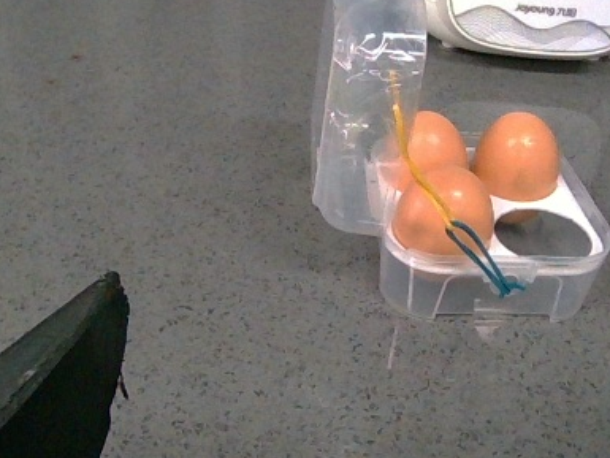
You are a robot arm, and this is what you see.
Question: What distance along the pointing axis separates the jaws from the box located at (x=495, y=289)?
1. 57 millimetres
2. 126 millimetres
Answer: 2

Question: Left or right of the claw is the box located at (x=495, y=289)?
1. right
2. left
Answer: 1

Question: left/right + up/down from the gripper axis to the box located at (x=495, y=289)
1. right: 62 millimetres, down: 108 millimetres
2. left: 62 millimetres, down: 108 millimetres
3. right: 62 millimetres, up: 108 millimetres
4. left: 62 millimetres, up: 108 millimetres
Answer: 1

